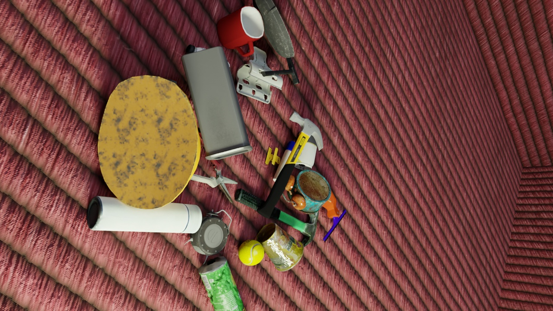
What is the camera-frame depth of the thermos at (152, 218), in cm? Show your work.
Edge pixels: (86, 213), (202, 218)
Actual size across the line of sight ≈ 24.2 cm
Size in pixels = √((202 - 86)² + (218 - 213)²) = 116 px
Focal length ≈ 400 px
Depth = focal length × actual size / size in pixels = 400 × 24.2 / 116 = 83.4 cm
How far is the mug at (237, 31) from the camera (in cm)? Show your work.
Edge pixels: (244, 6), (244, 57)
Actual size across the line of sight ≈ 13.2 cm
Size in pixels = 57 - 6 = 51 px
Depth = focal length × actual size / size in pixels = 400 × 13.2 / 51 = 103.5 cm
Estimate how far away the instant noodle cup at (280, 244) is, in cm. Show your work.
Edge pixels: (267, 224), (295, 265)
Actual size across the line of sight ≈ 13.5 cm
Size in pixels = √((295 - 267)² + (265 - 224)²) = 50 px
Depth = focal length × actual size / size in pixels = 400 × 13.5 / 50 = 108.0 cm
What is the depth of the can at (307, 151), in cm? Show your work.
Edge pixels: (313, 137), (298, 169)
Actual size across the line of sight ≈ 10.7 cm
Size in pixels = √((313 - 298)² + (169 - 137)²) = 35 px
Depth = focal length × actual size / size in pixels = 400 × 10.7 / 35 = 122.3 cm
